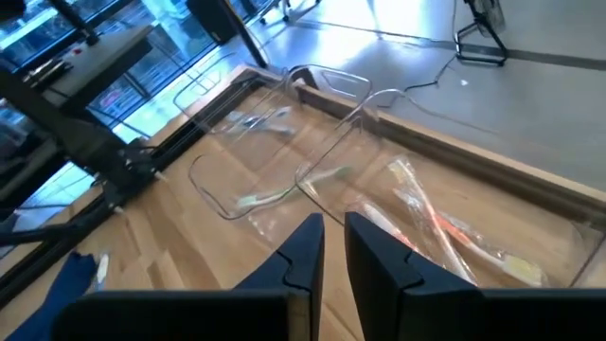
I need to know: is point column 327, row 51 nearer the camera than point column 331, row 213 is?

no

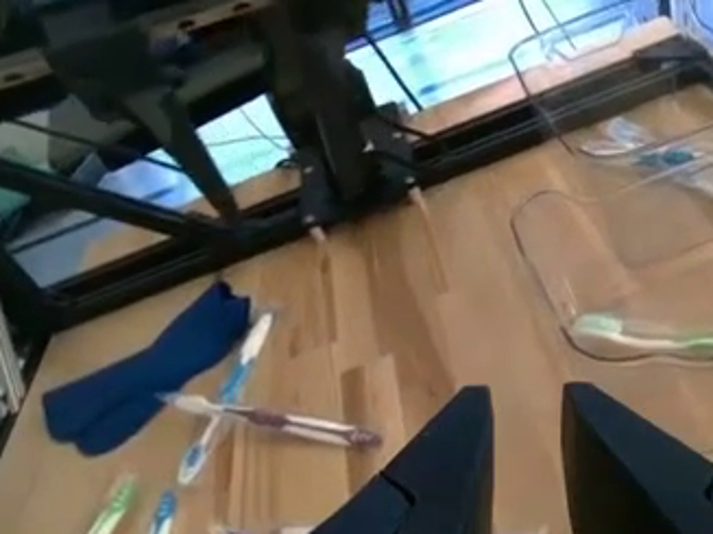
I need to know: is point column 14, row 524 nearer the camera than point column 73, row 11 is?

no

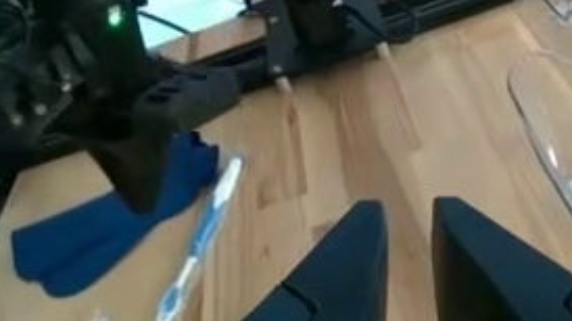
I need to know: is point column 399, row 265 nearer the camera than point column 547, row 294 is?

no

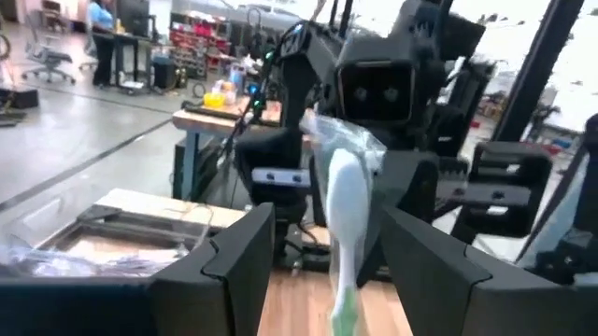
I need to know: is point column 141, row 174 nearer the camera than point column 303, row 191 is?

no

